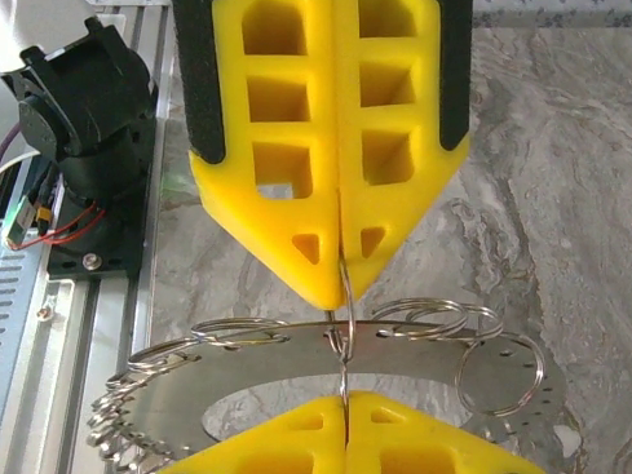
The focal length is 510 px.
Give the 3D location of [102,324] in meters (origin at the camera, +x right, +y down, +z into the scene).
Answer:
(-0.160, 0.066, 0.388)

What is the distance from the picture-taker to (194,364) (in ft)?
0.39

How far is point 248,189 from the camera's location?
8.6 centimetres

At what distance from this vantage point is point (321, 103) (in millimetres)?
86

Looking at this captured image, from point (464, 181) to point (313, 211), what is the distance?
0.43 m

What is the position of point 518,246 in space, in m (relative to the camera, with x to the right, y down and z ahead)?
(0.184, 0.008, 0.448)

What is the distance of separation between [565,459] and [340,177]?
1.127 feet

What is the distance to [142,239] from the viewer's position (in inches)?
16.92

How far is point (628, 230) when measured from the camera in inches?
18.31

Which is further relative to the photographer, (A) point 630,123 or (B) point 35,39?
(A) point 630,123

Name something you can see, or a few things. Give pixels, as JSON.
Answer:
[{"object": "keyring", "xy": [248, 368]}]

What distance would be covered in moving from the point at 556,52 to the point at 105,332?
62.4 cm

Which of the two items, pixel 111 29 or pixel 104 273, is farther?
pixel 104 273

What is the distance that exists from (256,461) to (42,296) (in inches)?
15.19

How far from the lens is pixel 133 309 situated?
1.304ft

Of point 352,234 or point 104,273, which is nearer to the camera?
point 352,234

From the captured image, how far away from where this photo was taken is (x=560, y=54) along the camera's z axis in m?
0.64

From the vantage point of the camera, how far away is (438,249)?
17.41 inches
